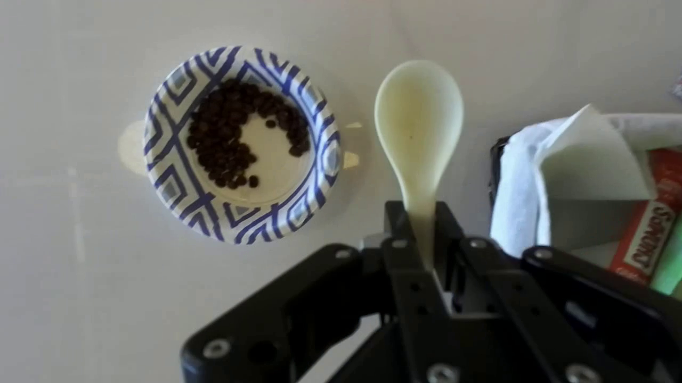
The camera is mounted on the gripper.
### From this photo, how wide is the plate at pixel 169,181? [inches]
Best guess: 5.9 in.

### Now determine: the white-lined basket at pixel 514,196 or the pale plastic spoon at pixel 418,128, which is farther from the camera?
The white-lined basket is further.

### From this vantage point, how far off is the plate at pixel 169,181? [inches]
About 11.9 in.

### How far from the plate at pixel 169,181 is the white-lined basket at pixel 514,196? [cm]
Straight line: 24.7 cm.

